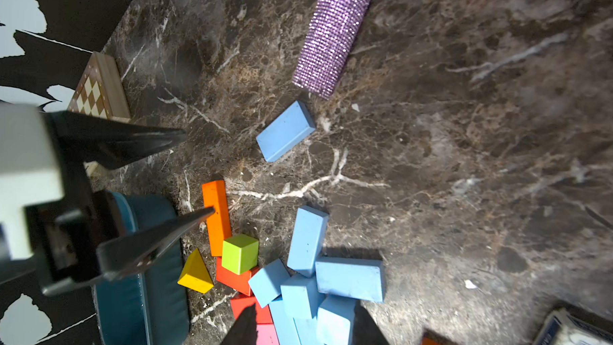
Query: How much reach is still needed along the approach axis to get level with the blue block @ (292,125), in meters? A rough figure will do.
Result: 0.16
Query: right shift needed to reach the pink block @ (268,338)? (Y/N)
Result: N
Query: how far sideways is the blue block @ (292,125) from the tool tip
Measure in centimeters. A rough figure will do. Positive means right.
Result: -1
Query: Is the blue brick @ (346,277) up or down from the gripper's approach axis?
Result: down
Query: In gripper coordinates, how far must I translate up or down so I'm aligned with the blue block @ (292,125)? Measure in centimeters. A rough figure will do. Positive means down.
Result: -4
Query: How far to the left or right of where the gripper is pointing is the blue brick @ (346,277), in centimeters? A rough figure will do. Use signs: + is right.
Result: 4
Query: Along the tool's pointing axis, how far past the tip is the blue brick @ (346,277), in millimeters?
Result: 84
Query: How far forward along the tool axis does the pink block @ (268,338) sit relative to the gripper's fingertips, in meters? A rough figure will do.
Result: 0.09
